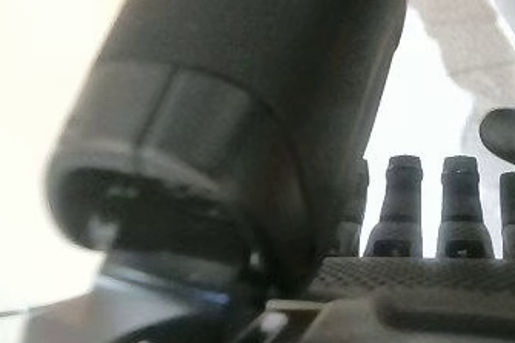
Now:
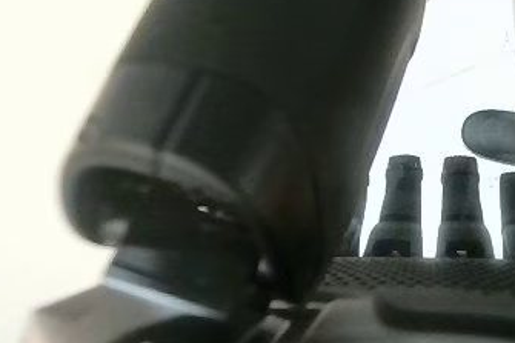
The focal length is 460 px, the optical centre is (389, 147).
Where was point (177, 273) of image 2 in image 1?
on the gripper
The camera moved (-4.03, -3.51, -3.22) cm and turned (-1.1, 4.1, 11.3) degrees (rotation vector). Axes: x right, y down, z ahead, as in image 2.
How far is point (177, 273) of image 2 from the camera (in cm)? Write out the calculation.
Same point in image 1: it moves with the camera, so can't triangulate
Depth ≈ 5.7 cm
